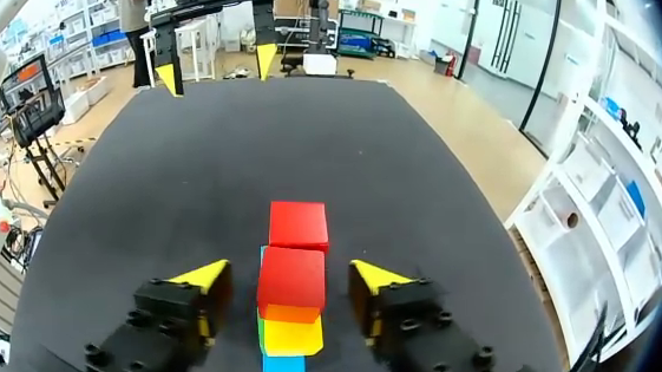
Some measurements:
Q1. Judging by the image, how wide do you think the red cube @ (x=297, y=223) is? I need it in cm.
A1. 2.9 cm.

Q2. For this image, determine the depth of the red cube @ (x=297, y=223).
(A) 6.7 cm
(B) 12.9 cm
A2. B

